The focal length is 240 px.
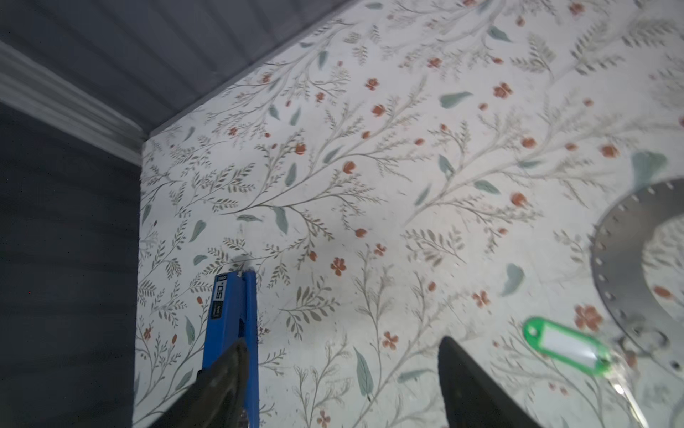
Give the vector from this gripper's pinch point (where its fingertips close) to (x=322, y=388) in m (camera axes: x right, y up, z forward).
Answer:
(-0.017, -0.097, 0.124)

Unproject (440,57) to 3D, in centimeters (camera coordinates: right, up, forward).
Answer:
(11.4, 17.0, 27.9)

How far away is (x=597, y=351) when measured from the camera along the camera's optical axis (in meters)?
0.167

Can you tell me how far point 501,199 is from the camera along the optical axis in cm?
21.5

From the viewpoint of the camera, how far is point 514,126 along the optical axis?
23.0 cm

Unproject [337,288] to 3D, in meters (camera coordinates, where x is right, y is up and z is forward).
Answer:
(-0.005, -0.070, 0.241)

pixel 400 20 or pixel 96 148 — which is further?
pixel 96 148

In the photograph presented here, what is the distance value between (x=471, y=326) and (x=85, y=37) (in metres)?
0.572

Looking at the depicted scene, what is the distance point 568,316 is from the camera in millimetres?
178

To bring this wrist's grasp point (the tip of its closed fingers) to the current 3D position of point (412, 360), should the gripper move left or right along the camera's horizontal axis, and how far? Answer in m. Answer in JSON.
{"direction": "right", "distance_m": 0.060}

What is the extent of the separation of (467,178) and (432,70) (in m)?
0.133

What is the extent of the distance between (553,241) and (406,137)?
6.21 inches

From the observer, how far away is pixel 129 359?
329mm

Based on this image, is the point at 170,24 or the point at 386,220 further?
the point at 170,24

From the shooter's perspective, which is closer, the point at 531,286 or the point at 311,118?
the point at 531,286

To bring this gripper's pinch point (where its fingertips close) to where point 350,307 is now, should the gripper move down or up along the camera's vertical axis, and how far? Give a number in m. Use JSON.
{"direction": "down", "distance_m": 0.033}

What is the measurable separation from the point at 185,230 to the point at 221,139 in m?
0.136

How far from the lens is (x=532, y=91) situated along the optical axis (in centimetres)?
23.4

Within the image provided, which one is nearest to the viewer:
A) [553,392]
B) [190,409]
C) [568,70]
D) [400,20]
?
[190,409]

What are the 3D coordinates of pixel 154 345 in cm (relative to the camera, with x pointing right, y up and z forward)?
(-23.0, -15.0, 29.4)

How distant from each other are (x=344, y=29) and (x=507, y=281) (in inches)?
14.22

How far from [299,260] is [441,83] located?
0.243 metres

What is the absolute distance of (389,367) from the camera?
0.206 m

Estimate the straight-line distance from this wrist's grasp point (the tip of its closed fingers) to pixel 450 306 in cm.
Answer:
14.6

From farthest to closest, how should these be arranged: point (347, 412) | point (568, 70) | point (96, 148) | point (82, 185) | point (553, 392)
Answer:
point (96, 148), point (82, 185), point (568, 70), point (347, 412), point (553, 392)

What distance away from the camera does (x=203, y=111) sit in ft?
1.320

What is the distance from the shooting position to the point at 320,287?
0.810ft
